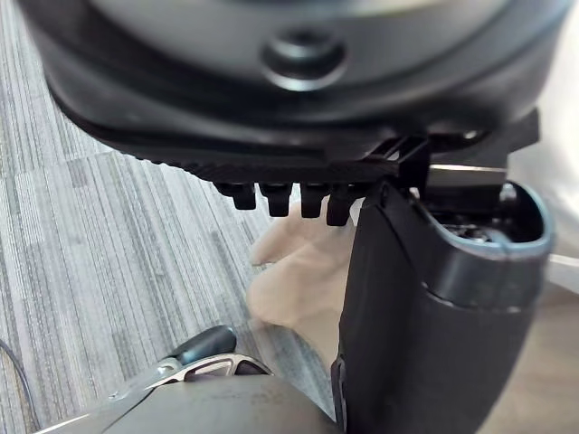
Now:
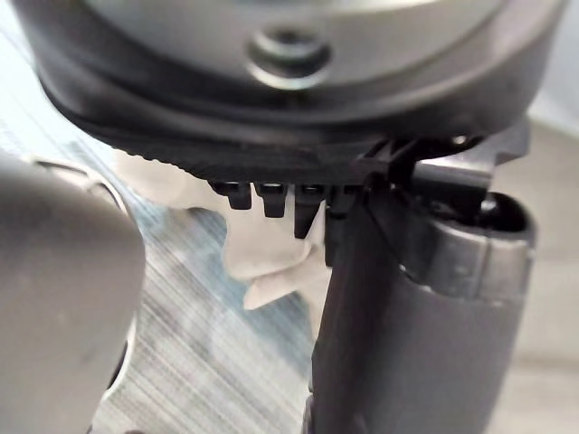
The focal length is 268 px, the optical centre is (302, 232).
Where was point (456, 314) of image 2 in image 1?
moved
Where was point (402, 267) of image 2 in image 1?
on the gripper
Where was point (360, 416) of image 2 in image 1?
on the gripper
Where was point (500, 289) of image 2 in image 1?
moved
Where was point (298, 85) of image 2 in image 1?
moved
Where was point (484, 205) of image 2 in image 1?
on the gripper
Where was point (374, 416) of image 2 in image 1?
on the gripper
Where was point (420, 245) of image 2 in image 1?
on the gripper
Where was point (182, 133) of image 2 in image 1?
on the gripper
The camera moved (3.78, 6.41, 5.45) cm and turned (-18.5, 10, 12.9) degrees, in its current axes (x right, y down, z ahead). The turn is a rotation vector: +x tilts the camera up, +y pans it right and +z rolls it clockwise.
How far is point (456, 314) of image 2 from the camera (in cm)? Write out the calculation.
In image 1: it moved, so can't triangulate
Depth by eye ≈ 4.0 cm
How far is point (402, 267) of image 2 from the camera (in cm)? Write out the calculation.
In image 1: it moves with the camera, so can't triangulate
Depth by eye ≈ 4.3 cm
